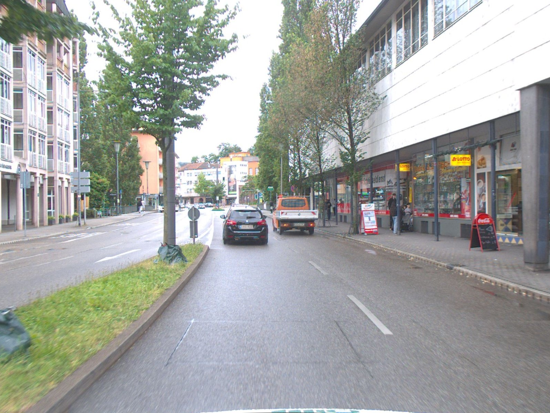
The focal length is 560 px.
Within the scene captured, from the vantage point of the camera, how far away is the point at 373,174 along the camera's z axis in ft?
114

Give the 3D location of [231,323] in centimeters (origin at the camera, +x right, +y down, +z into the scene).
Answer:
(-58, 147, 738)

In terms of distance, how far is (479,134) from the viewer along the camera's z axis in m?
20.5

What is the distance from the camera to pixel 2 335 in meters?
4.74

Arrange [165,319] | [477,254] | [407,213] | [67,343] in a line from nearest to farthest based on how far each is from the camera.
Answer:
1. [67,343]
2. [165,319]
3. [477,254]
4. [407,213]

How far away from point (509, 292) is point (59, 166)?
144ft

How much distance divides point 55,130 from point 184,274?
39816mm

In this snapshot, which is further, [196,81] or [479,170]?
[479,170]

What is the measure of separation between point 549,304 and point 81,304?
710cm

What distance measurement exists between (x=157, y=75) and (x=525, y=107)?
326 inches

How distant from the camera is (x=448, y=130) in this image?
19.7 meters

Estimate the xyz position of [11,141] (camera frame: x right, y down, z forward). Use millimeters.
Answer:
(-17148, -4021, 36415)

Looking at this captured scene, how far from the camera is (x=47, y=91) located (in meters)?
44.0

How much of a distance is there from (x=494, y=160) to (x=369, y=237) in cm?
863

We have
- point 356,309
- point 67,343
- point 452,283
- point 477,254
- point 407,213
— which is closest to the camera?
point 67,343

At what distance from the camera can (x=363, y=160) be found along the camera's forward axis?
28.2 metres

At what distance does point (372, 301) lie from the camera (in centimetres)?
919

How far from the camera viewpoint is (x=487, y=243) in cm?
1642

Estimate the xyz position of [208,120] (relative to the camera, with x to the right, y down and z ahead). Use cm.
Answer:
(-162, -198, 1346)

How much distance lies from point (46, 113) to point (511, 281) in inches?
1615

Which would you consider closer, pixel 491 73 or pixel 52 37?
pixel 52 37

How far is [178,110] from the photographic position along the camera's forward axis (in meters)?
12.4

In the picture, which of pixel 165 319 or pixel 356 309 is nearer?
pixel 165 319
